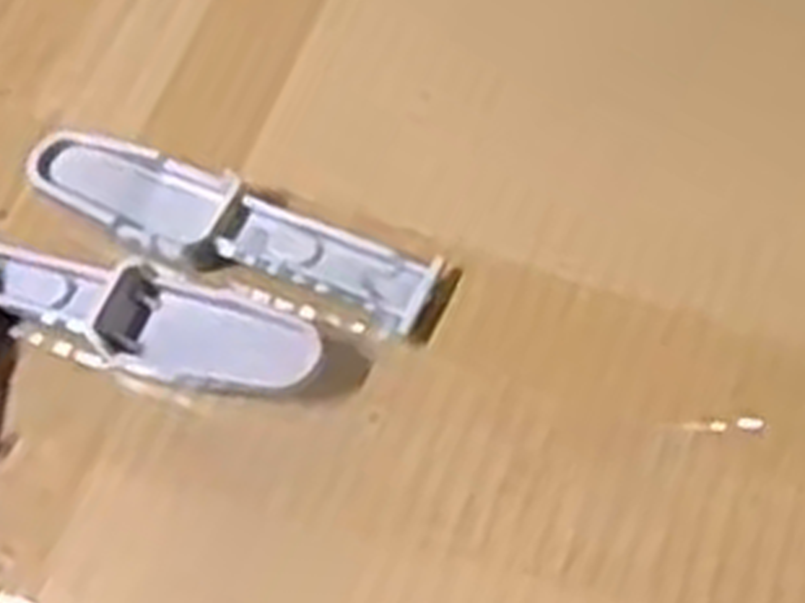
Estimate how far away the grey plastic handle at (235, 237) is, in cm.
37.3
